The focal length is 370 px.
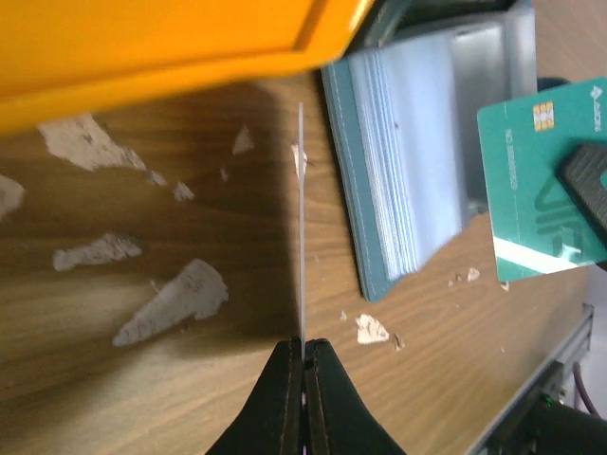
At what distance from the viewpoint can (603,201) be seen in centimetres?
16.0

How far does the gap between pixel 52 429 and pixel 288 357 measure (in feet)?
0.195

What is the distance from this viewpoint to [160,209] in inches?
3.89

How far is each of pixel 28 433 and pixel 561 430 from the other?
1.356 ft

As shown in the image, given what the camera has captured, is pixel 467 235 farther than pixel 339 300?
Yes

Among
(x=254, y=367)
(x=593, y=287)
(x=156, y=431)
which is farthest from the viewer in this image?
(x=593, y=287)

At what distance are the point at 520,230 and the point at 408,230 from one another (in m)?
0.059

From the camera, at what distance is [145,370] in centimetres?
10.1

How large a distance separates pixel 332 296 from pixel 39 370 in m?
0.098

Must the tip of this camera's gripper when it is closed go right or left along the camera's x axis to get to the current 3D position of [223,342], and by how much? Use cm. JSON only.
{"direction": "left", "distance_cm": 2.6}

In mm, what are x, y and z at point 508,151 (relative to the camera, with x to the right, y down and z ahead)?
(91, -36, 163)

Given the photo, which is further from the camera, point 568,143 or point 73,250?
point 568,143

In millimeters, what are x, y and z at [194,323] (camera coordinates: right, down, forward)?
(-32, 27, 110)

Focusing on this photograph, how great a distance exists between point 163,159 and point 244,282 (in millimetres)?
46

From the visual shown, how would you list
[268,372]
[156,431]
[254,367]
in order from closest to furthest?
[268,372], [156,431], [254,367]

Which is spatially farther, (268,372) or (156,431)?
(156,431)

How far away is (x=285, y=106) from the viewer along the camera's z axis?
0.124 m

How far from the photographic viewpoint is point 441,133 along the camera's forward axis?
0.548ft

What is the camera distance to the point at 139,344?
9.9cm

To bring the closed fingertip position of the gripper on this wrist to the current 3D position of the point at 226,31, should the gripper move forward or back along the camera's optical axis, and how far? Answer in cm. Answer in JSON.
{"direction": "back", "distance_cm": 2.9}

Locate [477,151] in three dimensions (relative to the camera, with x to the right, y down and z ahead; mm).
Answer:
(94, -43, 198)

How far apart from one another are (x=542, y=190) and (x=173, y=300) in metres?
0.163

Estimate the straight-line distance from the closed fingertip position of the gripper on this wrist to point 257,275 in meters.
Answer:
0.038

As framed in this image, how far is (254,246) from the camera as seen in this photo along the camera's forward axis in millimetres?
121

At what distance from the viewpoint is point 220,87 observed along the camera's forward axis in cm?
10.7

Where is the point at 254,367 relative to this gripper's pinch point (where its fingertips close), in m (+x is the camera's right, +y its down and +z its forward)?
(-0.017, 0.012, 0.032)

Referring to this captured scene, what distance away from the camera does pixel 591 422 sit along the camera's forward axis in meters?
0.334
